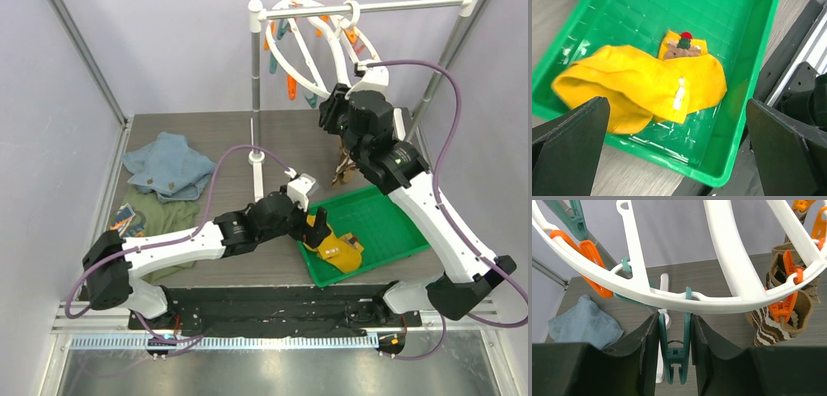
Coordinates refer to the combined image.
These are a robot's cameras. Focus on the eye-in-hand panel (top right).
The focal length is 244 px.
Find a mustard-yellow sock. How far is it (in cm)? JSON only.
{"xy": [638, 86], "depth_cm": 27.7}
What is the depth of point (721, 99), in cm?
36.3
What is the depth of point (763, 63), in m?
0.426
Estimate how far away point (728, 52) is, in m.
0.400
